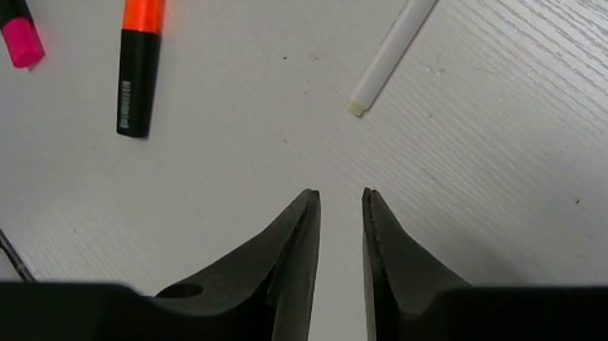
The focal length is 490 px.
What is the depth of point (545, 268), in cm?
23.4
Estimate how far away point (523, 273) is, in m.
0.238
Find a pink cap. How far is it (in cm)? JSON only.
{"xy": [22, 38], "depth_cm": 38.9}
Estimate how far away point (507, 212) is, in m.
0.241
